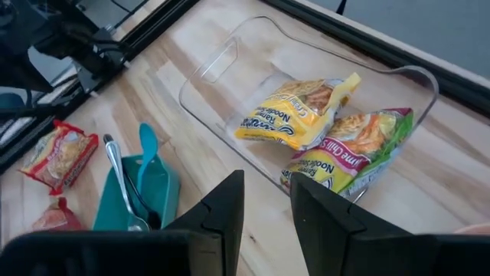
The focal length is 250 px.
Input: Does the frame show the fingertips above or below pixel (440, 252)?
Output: above
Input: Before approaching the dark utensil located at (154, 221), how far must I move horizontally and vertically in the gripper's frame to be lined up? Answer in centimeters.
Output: 14.5 cm left and 18.7 cm down
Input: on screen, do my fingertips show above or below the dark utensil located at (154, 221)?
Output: above
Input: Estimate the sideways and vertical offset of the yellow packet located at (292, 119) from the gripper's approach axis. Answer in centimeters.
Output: 4.2 cm right and 2.3 cm down
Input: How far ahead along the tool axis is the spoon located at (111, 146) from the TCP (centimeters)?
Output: 25.5 cm
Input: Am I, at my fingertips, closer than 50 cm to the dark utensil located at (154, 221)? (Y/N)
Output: Y
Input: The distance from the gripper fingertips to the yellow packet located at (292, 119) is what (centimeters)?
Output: 18.2 cm
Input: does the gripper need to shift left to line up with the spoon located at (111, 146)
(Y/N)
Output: Y
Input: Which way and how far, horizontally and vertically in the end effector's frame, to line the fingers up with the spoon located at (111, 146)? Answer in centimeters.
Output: 21.6 cm left and 8.8 cm down
